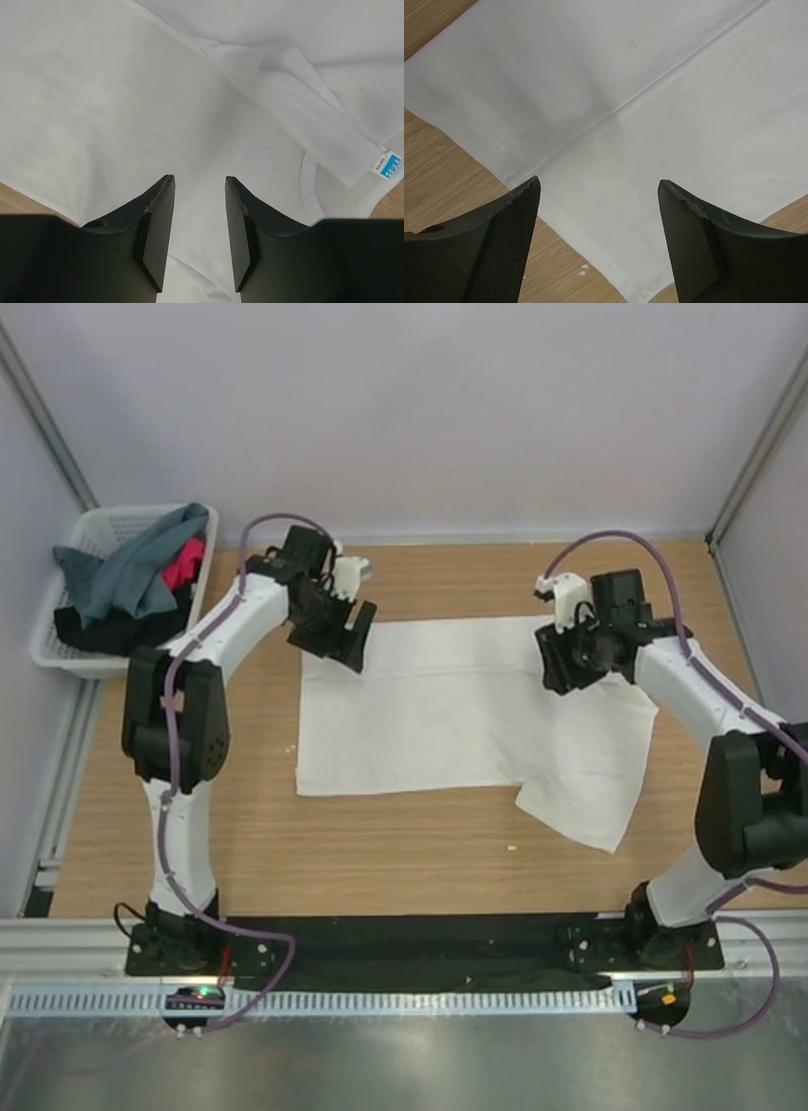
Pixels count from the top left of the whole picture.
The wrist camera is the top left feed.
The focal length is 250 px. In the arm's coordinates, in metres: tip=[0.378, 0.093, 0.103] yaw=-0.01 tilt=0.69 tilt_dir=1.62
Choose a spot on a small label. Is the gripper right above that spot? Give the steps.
Small label: pixel (385, 165)
Where the gripper would land: (204, 153)
Offset right in the picture: about 0.171 m
Offset up in the picture: about -0.008 m
Picture right, in the arm's axes = (cos(yaw), sin(yaw)) = (cos(-0.01), sin(-0.01)) = (1.000, -0.010)
Picture up, in the arm's axes = (-sin(yaw), cos(yaw)) = (0.010, 1.000)
Move = offset right * picture right + offset up * picture up = 0.171 * (1.000, -0.010) + (-0.008) * (0.010, 1.000) = (0.171, -0.010) m
Target = tip + move = (0.378, 0.093) + (0.171, -0.010) = (0.549, 0.083) m
Length of the move = sqrt(0.171^2 + (-0.010)^2) = 0.171 m
Lined up (within 0.02 m)? 0.171 >= 0.02, so no
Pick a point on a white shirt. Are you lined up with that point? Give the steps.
White shirt: pixel (126, 94)
Where the gripper would land: (204, 153)
Offset right in the picture: about -0.072 m
Offset up in the picture: about 0.054 m
Picture right, in the arm's axes = (cos(yaw), sin(yaw)) = (cos(-0.01), sin(-0.01)) = (1.000, -0.010)
Picture up, in the arm's axes = (-sin(yaw), cos(yaw)) = (0.010, 1.000)
Move = offset right * picture right + offset up * picture up = -0.072 * (1.000, -0.010) + 0.054 * (0.010, 1.000) = (-0.071, 0.055) m
Target = tip + move = (0.378, 0.093) + (-0.071, 0.055) = (0.307, 0.148) m
Length of the move = sqrt((-0.071)^2 + 0.055^2) = 0.090 m
Lined up (within 0.02 m)? 0.090 >= 0.02, so no
